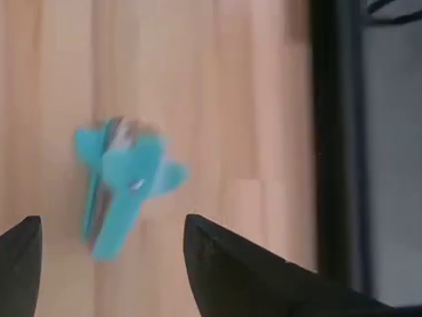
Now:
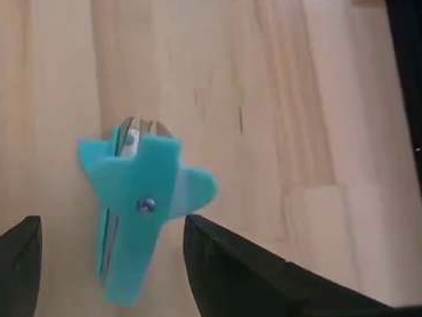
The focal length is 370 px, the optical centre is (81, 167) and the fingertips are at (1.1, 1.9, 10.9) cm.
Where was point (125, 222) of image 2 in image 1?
[117, 198]
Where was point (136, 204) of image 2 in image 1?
[126, 185]
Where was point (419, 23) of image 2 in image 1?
[327, 61]
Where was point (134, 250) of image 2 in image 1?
[120, 219]
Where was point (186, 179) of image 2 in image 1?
[165, 168]
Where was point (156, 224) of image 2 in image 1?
[139, 201]
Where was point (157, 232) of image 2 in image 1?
[138, 207]
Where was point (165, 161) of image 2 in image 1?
[153, 154]
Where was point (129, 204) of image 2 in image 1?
[121, 185]
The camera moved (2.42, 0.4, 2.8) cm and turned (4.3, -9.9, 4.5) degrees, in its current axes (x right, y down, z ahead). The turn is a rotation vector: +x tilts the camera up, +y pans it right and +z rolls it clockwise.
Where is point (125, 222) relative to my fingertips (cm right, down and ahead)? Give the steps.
Same point in image 1: (117, 198)
Lens distortion: small
Corrected for the turn = (117, 198) rotated by (-4.3, 9.9, -4.5) degrees = (188, 222)
Parallax in x = 188 - 125 = 63 px
Pixels from centre = 188 - 81 = 107 px
Depth = (focal length * move right - pixels from centre * move ahead) / parallax = (370 * 2.42 - 107 * 2.8) / 63 = (895.4 - 299.6) / 63 = 595.8 / 63 = 9.5 cm
Right of the camera = (x - centre x) * depth / focal length = (125 - 81) * 9.5 / 370 = 1.1 cm
Down from the camera = (y - centre y) * depth / focal length = (222 - 167) * 9.5 / 370 = 1.4 cm
From the fingertips = (right, down, depth) - fingertips = (1.1, 1.4, 9.5) - (1.1, 1.9, 10.9) = (0.0, -0.5, -1.4) cm
Is that point where the fingertips would close? yes
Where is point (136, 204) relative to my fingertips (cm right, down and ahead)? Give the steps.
Same point in image 1: (126, 185)
Lens distortion: small
Corrected for the turn = (126, 185) rotated by (-4.3, 9.9, -4.5) degrees = (196, 208)
Parallax in x = 196 - 136 = 60 px
Pixels from centre = 196 - 81 = 115 px
Depth = (focal length * move right - pixels from centre * move ahead) / parallax = (370 * 2.42 - 115 * 2.8) / 60 = (895.4 - 322) / 60 = 573.4 / 60 = 9.6 cm
Right of the camera = (x - centre x) * depth / focal length = (136 - 81) * 9.6 / 370 = 1.4 cm
Down from the camera = (y - centre y) * depth / focal length = (204 - 167) * 9.6 / 370 = 1.0 cm
From the fingertips = (right, down, depth) - fingertips = (1.4, 1.0, 9.6) - (1.1, 1.9, 10.9) = (0.3, -0.9, -1.3) cm
Is that point where the fingertips would close? maybe
